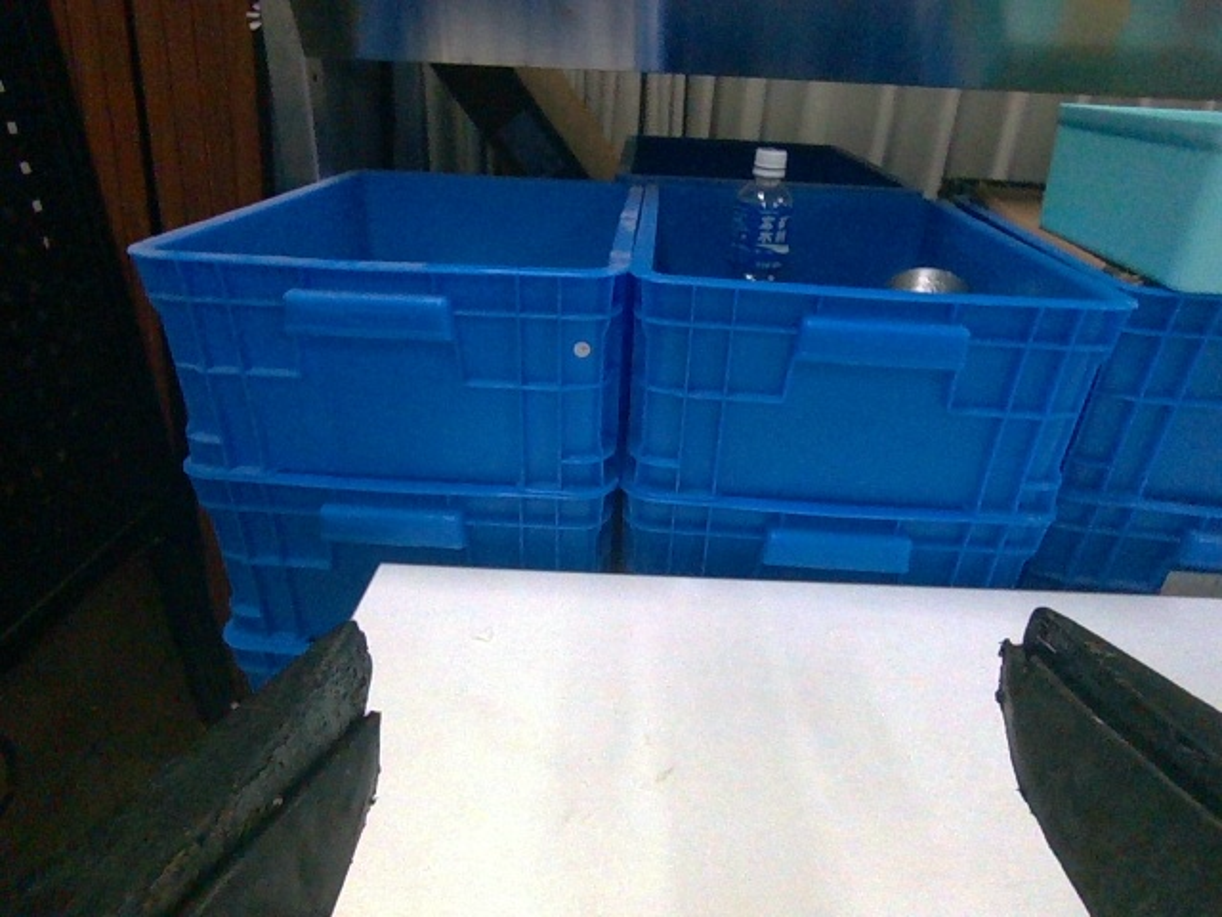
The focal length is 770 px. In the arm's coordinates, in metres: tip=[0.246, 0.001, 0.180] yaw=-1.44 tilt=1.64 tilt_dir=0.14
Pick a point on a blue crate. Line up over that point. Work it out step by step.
Blue crate: pixel (371, 323)
Going straight down, the gripper lands: below the image
Gap right in the image ≈ -0.164 m
Gap up in the image ≈ 0.387 m
Image right, in the arm's axes = (cos(yaw), sin(yaw)) = (cos(-1.44), sin(-1.44)) = (0.130, -0.991)
Image up, in the arm's axes = (-sin(yaw), cos(yaw)) = (0.991, 0.130)
Move = gap right × image right + gap up × image up = -0.164 × (0.130, -0.991) + 0.387 × (0.991, 0.130) = (0.362, 0.213) m
New position = tip + move = (0.246, 0.001) + (0.362, 0.213) = (0.608, 0.214) m
Length of the move = √(0.362² + 0.213²) = 0.420 m
Lined up before moving (within 0.02 m)? 0.420 ≥ 0.02, so no
